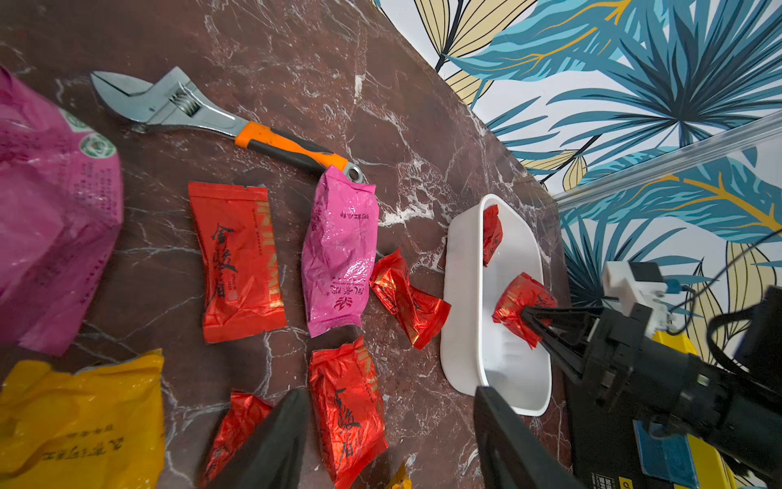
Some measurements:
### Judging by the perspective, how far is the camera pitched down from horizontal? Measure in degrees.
47

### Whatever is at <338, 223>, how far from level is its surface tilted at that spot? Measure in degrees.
16

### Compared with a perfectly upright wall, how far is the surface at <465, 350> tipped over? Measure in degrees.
11

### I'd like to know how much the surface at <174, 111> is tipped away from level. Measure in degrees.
14

